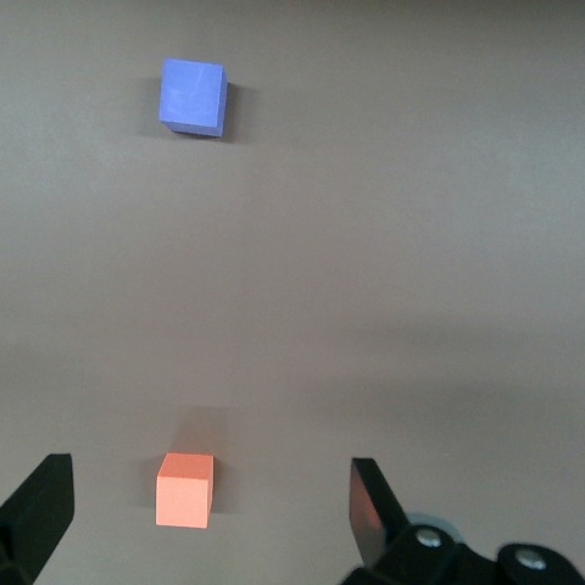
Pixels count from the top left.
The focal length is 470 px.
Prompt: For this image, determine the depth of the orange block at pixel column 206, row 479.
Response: Roughly 54.7 centimeters from the viewpoint.

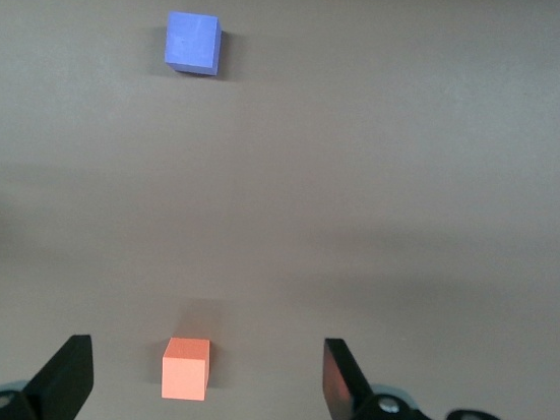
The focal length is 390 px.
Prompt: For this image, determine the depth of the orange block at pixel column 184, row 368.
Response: Roughly 54.8 centimeters from the viewpoint.

